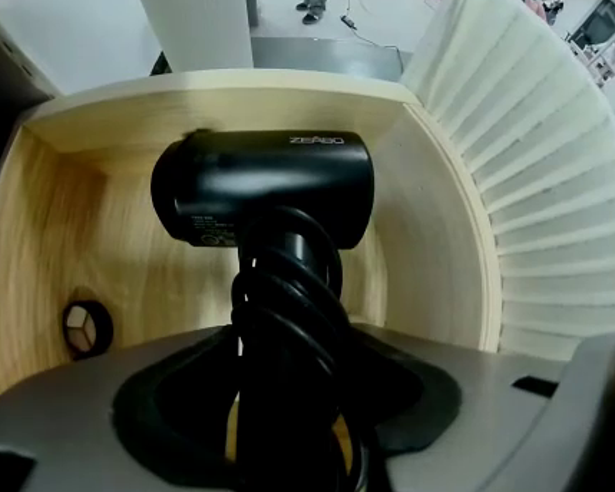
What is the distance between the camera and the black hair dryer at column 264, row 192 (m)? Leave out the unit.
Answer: 0.095
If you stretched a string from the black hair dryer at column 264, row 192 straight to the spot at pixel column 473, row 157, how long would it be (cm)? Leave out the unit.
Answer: 10.8
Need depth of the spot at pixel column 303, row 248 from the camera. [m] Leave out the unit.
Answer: 0.094
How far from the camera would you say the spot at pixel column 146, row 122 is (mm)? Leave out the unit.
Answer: 99
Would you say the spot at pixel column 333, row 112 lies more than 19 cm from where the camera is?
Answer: No.
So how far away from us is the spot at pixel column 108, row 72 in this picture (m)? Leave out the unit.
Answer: 0.422
